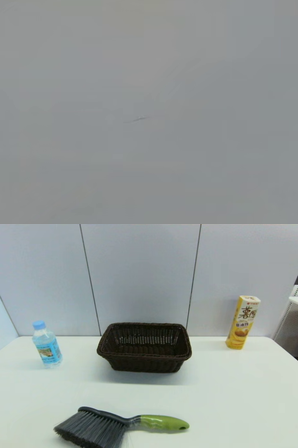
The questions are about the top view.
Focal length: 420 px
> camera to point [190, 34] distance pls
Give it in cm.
Roughly 40.8 cm.
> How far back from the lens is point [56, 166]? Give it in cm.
Roughly 26.0 cm from the viewpoint.
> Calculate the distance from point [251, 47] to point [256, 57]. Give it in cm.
Somewhere around 1.6 cm.
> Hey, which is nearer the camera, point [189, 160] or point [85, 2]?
Point [189, 160] is closest.
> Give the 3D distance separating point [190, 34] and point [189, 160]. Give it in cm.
Best guess: 16.8 cm.
